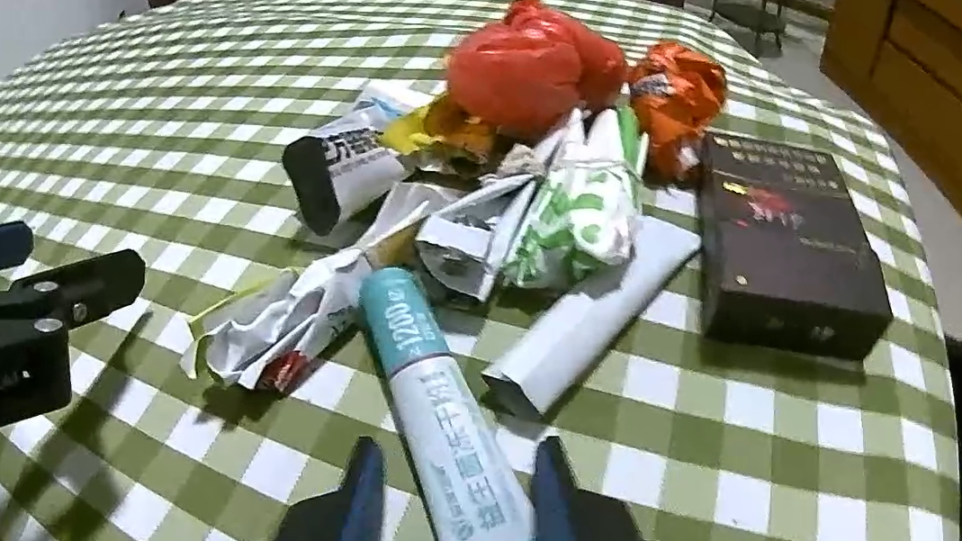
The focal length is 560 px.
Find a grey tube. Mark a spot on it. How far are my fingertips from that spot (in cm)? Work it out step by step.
Where the fingertips would meet: pixel (465, 473), depth ≈ 12.9 cm
Grey tube: pixel (595, 313), depth ≈ 14.4 cm
Ahead = object depth - fingertip depth = 14.4 - 12.9 = 1.5 cm
Right of the fingertips ≈ 3.4 cm
Down from the fingertips ≈ -3.8 cm
Straight-line distance = √(ahead² + right² + down²) = √(1.5² + 3.4² + (-3.8)²) = 5.3 cm
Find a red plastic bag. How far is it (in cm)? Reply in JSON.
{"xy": [523, 69], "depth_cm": 17.8}
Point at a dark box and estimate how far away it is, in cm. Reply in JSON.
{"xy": [783, 241], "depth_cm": 13.9}
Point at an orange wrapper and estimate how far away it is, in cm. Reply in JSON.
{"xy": [681, 96], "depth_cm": 18.2}
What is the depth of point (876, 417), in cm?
12.1
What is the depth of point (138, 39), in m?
0.396
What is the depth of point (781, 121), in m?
0.221
